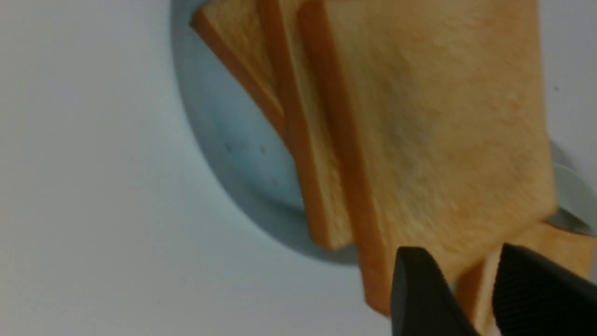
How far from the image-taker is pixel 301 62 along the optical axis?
0.156 metres

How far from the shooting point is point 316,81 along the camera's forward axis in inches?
6.26

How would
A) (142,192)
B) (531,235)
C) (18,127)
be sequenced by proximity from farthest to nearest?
(531,235)
(142,192)
(18,127)

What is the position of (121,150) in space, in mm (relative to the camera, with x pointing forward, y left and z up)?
(162, 69, 9)

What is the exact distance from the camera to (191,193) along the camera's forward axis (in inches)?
6.96

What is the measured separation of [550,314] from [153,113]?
0.478 ft

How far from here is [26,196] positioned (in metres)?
0.147

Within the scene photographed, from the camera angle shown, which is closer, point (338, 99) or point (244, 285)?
point (338, 99)

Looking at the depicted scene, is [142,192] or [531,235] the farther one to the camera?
[531,235]

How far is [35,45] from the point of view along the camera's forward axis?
0.146m

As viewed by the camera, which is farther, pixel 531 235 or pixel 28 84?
pixel 531 235

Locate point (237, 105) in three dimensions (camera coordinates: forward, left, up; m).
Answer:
(0.179, 0.027, 0.029)

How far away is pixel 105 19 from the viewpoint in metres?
0.156

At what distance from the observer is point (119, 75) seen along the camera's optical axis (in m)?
0.160

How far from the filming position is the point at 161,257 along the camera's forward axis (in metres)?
0.172

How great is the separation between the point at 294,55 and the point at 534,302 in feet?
0.357

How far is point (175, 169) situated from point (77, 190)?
3.6cm

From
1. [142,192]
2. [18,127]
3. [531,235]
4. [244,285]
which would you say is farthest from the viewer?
[531,235]

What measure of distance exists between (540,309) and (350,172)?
7.9 centimetres

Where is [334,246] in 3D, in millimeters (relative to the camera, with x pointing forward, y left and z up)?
(166, -13, -29)

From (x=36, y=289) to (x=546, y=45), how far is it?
33.2cm

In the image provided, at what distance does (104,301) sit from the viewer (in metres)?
0.162

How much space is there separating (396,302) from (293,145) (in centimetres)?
7.8
